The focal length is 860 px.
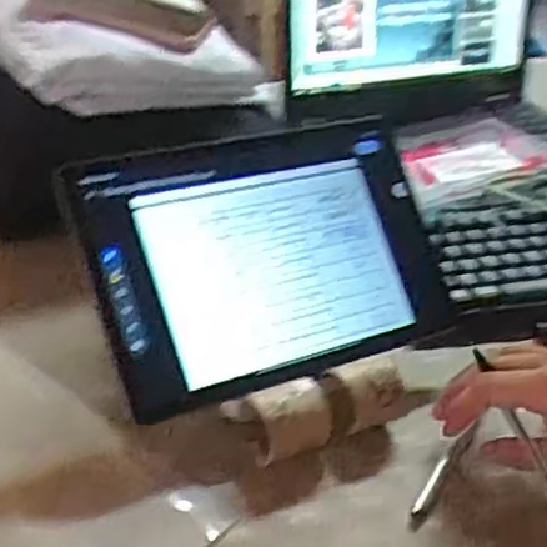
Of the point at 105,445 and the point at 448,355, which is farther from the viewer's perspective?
the point at 448,355

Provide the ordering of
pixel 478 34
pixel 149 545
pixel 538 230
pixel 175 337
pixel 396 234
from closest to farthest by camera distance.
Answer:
pixel 149 545
pixel 175 337
pixel 396 234
pixel 538 230
pixel 478 34

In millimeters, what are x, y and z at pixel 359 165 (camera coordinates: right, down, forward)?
(61, -77, 616)

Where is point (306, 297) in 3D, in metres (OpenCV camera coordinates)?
(0.022, 0.016, 0.566)

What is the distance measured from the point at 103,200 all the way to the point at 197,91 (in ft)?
0.73

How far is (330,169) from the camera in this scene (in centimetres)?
60.3

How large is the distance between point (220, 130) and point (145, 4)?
12.5 centimetres

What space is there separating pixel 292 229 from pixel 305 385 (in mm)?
109

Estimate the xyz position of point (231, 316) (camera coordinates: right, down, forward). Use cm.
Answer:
(-2.6, 2.7, 54.1)

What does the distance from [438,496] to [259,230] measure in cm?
20.2

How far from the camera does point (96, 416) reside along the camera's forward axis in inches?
21.19

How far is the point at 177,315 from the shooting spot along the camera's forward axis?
527mm

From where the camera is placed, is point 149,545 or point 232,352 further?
point 232,352

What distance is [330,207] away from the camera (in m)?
0.59

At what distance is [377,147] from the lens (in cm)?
63.1

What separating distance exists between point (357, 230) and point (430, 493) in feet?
0.61

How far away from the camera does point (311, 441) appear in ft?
1.70

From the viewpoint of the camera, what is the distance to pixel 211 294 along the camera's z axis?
54.0 centimetres

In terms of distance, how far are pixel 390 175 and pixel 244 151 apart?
0.12m

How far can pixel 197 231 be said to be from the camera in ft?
1.79

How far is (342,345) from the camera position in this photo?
0.56 metres

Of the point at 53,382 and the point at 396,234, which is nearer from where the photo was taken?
the point at 53,382

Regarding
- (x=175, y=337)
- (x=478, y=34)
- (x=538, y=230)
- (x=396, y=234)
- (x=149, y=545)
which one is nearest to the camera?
(x=149, y=545)
